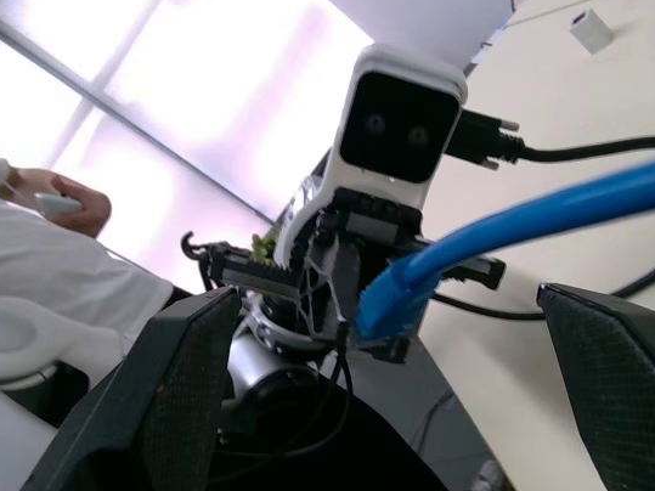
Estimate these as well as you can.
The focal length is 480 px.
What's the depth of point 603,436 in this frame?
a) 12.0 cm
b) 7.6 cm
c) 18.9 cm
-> b
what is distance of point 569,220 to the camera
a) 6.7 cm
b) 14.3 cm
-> a
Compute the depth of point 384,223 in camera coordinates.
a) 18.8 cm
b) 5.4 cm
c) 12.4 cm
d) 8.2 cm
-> a
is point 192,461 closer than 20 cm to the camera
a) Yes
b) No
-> a
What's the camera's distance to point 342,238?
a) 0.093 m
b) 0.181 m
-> b
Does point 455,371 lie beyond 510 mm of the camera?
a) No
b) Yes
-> a
